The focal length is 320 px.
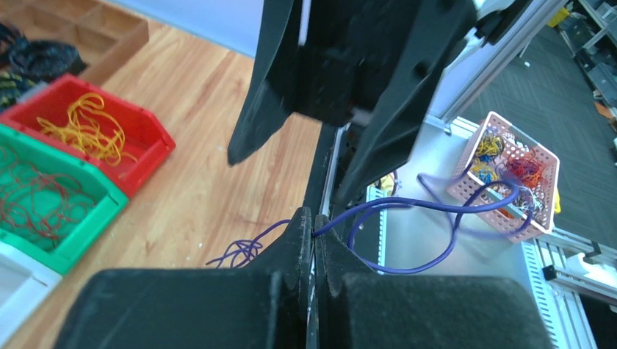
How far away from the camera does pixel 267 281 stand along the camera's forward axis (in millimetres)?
38

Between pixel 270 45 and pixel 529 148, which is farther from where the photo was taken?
pixel 529 148

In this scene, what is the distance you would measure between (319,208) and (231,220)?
0.537 feet

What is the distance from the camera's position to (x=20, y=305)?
34.6cm

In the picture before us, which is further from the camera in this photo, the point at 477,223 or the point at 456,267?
the point at 477,223

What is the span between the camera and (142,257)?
0.445 metres

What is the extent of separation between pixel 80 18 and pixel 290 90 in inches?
24.63

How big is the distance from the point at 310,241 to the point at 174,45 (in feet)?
2.446

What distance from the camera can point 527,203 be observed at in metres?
0.661

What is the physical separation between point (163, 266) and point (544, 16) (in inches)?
32.67

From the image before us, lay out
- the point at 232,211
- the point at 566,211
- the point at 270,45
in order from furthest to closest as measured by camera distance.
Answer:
the point at 566,211, the point at 232,211, the point at 270,45

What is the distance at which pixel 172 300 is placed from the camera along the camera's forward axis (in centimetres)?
3.3

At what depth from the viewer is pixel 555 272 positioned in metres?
0.647

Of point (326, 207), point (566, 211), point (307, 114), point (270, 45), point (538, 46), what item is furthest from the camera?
point (538, 46)

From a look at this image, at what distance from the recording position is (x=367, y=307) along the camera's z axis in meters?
0.032

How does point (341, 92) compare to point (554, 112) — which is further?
point (554, 112)

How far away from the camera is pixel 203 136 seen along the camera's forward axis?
59.5 cm

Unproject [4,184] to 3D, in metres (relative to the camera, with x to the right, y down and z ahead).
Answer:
(-0.416, 0.014, 0.436)

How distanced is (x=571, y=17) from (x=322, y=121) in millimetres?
6253

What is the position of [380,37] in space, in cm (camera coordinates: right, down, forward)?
(4.1, -7.8, 18.1)

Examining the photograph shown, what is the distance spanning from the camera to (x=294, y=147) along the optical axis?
65.2cm

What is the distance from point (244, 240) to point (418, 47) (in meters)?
0.419

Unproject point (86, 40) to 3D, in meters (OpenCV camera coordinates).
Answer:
(-0.429, -0.258, 0.614)
